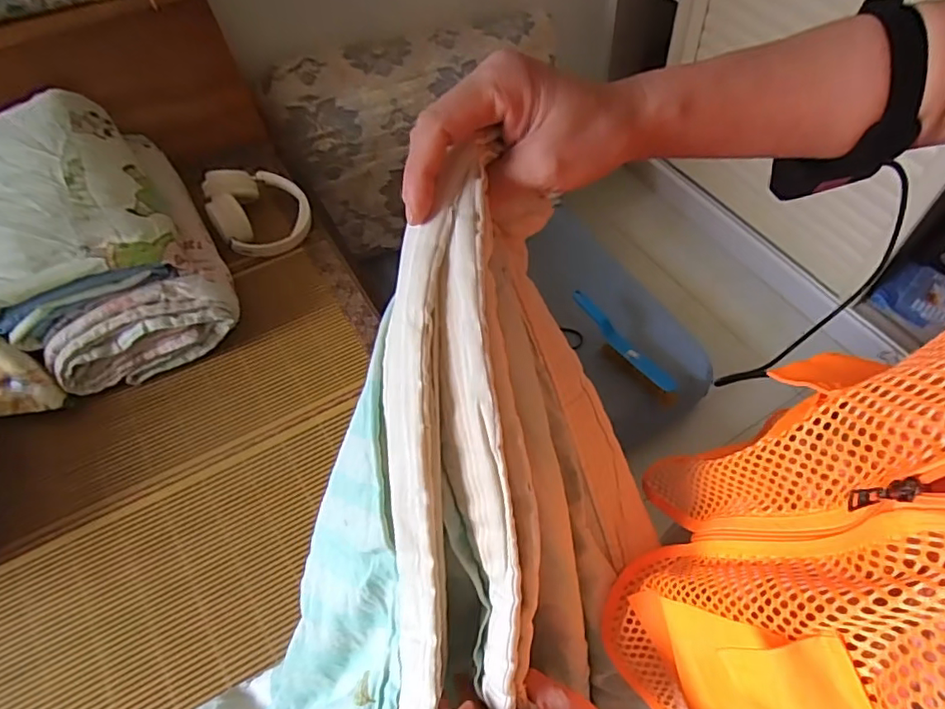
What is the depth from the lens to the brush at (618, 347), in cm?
127.8
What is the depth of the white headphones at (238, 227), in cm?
97.8
